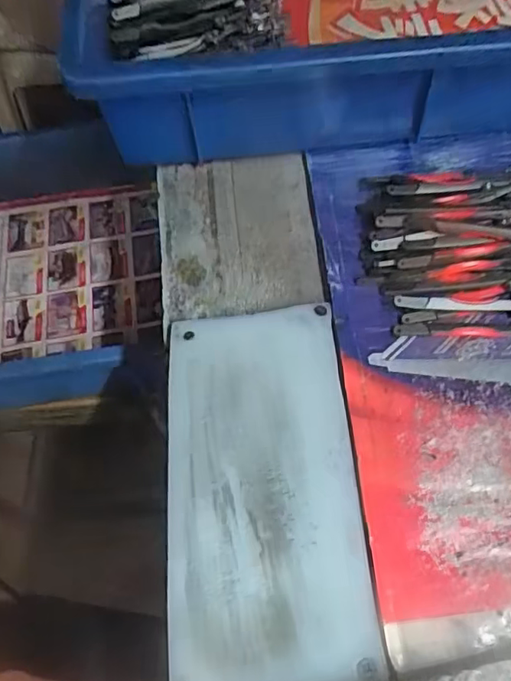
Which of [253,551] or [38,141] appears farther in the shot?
[38,141]

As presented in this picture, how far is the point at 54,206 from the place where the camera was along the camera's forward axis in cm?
64.7

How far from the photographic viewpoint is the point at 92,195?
0.65 meters

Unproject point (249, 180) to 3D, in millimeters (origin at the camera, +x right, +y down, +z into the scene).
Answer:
(-2, -108, 401)

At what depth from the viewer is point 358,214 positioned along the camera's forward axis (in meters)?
0.37

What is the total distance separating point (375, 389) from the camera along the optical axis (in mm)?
293

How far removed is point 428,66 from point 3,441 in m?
0.98

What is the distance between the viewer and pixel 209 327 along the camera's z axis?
32.2cm

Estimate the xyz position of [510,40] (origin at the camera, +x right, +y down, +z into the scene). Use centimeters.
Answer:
(14.7, -16.8, 32.6)

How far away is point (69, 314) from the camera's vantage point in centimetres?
56.6

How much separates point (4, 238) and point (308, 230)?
1.315 feet

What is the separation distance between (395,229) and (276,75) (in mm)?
110

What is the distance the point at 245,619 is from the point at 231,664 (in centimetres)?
1.9

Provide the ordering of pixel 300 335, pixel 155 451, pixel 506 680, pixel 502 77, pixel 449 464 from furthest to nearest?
pixel 155 451 → pixel 502 77 → pixel 300 335 → pixel 449 464 → pixel 506 680

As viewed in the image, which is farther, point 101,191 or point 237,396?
point 101,191

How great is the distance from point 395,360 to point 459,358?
0.119 feet

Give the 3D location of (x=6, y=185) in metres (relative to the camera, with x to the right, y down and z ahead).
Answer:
(-0.265, -0.160, 0.642)

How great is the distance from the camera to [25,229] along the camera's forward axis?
24.89 inches

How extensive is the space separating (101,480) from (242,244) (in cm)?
67.1

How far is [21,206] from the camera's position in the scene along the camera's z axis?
649 millimetres

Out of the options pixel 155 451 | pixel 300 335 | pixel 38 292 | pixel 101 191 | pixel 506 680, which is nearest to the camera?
pixel 506 680

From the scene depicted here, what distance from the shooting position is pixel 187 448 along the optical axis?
279mm

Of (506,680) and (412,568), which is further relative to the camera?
(412,568)
